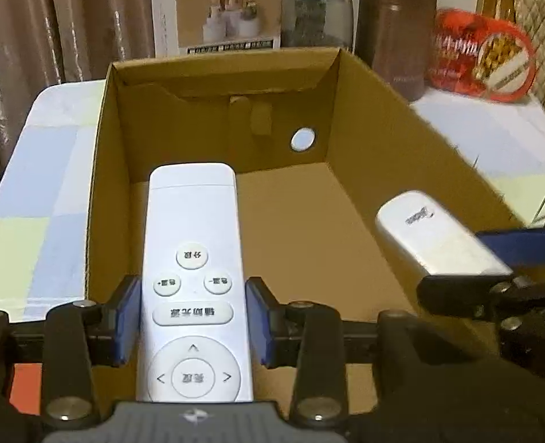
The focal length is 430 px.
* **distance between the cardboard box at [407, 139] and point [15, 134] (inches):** 60.3
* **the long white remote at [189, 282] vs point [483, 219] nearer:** long white remote at [189, 282]
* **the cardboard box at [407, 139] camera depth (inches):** 11.8
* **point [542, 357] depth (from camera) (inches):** 4.0
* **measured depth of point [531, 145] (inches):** 20.7
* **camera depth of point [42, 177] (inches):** 15.8
